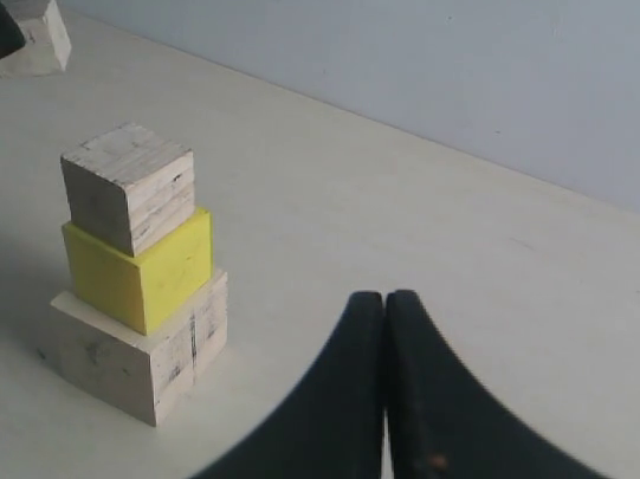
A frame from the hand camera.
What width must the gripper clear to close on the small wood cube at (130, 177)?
roughly 7.5 cm
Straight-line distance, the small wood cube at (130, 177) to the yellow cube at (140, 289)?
roughly 7.0 cm
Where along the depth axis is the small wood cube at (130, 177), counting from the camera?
roughly 31.3 cm
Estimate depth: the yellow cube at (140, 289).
roughly 34.0 cm
